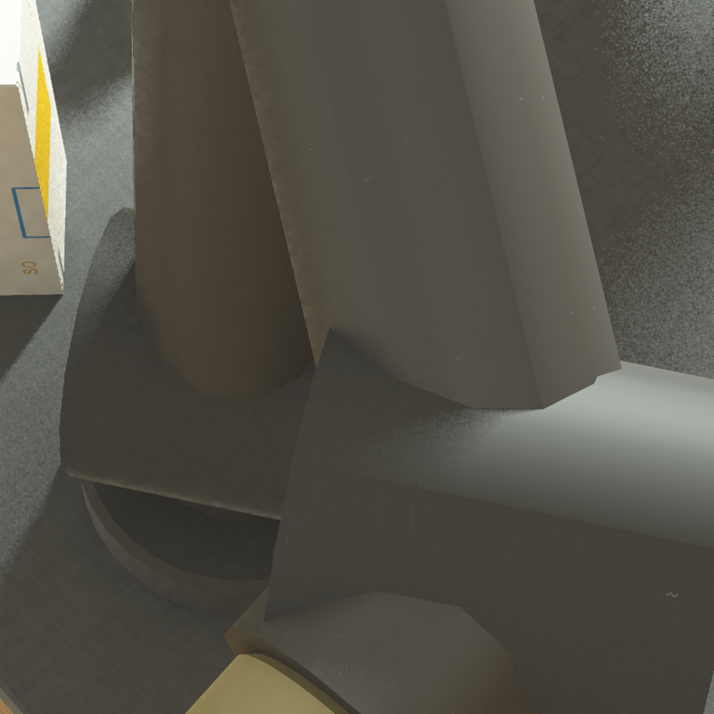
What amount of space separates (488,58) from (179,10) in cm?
16.2

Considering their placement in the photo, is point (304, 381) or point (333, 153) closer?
point (333, 153)

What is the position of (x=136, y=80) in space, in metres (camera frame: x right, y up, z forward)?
(-0.072, 0.090, 0.865)

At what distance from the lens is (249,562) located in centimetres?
103.6

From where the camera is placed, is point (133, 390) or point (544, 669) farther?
point (133, 390)

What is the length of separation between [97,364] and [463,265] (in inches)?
12.34

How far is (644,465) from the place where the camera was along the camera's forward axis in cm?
66.6

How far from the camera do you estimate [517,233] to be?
67.9 centimetres

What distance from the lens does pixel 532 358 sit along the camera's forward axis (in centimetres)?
67.5

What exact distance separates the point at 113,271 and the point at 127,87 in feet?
0.70

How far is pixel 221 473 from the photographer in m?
0.97

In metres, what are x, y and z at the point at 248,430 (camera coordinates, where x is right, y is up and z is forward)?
(-0.039, -0.027, 0.961)

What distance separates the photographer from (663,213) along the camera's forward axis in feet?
3.74

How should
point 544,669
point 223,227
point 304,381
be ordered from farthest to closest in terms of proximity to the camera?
point 304,381 > point 223,227 > point 544,669

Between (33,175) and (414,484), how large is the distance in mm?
402

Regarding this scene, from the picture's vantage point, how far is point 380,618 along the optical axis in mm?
663

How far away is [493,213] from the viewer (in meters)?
0.68

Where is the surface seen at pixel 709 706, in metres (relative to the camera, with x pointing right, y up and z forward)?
(0.139, -0.138, 1.049)

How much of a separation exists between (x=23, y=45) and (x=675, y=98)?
31.7 centimetres

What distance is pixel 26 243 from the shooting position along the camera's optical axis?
1.08 metres

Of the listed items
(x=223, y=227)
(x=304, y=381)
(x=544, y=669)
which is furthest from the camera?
(x=304, y=381)

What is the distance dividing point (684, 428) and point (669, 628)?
52 millimetres
